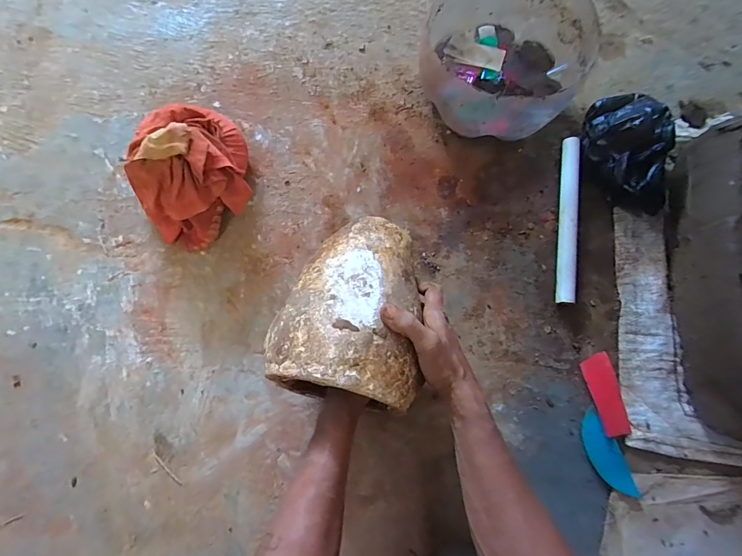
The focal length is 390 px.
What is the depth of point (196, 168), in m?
0.50
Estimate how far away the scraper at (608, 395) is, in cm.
53.5
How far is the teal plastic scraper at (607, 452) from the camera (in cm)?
51.9
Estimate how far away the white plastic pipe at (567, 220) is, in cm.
58.5
